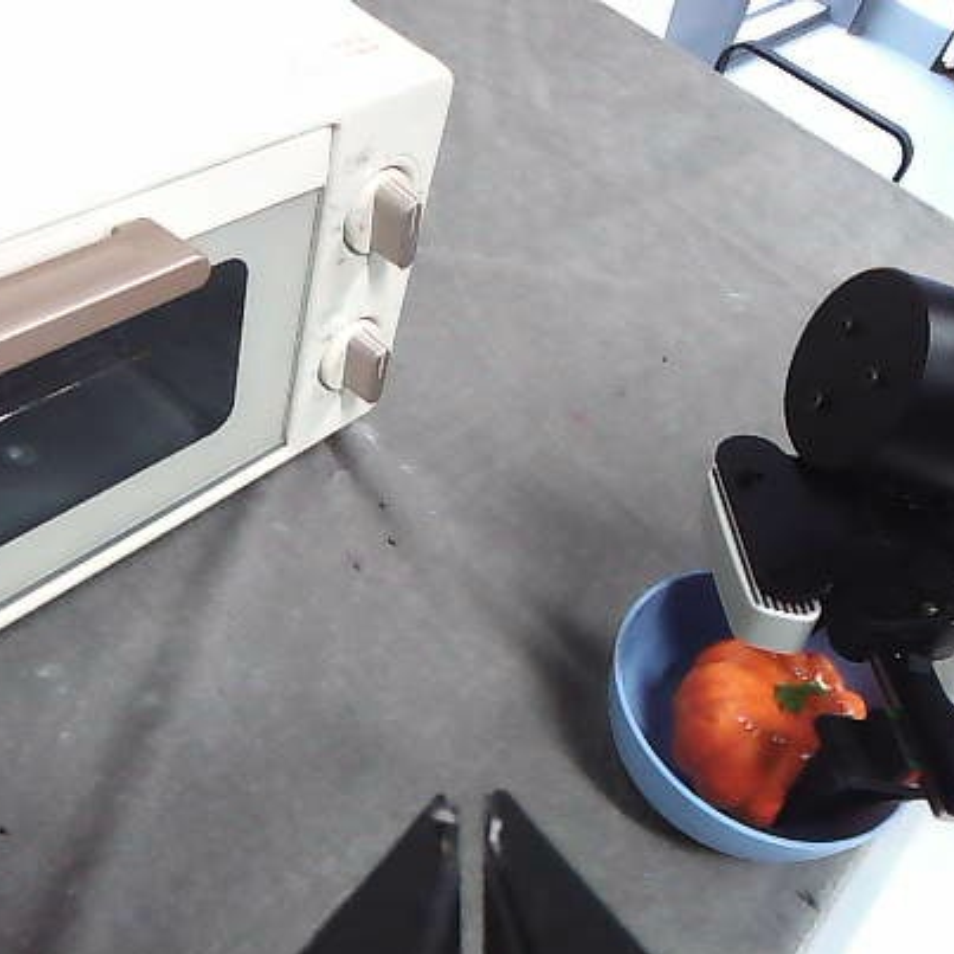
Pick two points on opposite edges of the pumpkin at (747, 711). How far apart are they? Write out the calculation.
True size ≈ 6.1 cm
Edges: (692, 665), (806, 761)
Apparent size = √((806 - 692)² + (761 - 665)²) = 149 px
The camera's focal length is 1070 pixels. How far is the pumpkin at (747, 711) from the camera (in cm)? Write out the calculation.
Distance from the camera = focal length · true size / apparent size = 1070 · 6.1 / 149 = 43.8 cm
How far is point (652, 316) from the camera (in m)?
0.710
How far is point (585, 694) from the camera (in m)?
0.504
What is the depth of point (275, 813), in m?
0.428
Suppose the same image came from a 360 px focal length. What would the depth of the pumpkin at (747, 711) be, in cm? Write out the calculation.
Distance from the camera = focal length · true size / apparent size = 360 · 6.1 / 149 = 14.7 cm
